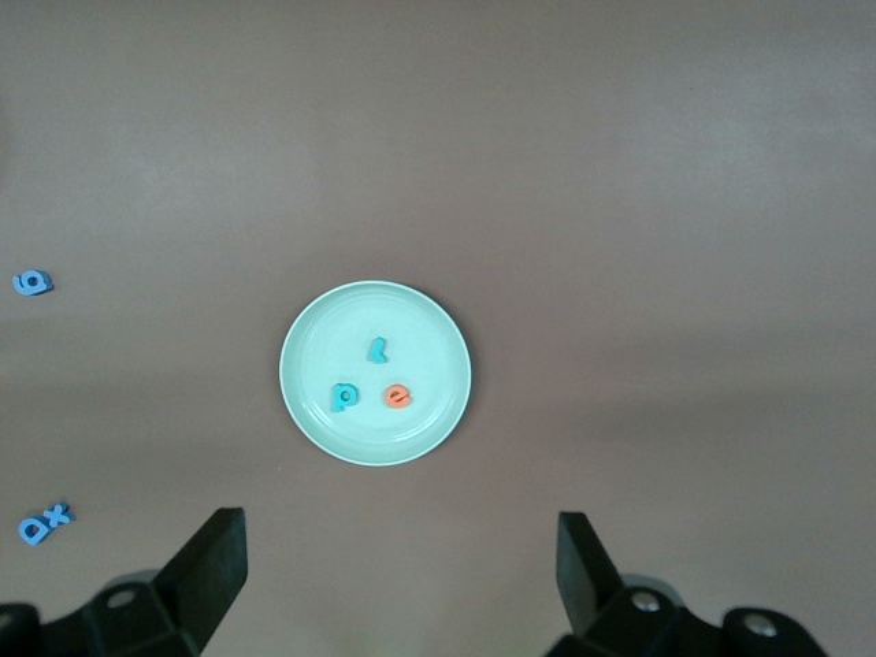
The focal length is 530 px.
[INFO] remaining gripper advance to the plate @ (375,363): 405 mm
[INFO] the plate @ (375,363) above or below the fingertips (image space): above
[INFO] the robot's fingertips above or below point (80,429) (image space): below
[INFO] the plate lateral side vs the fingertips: left
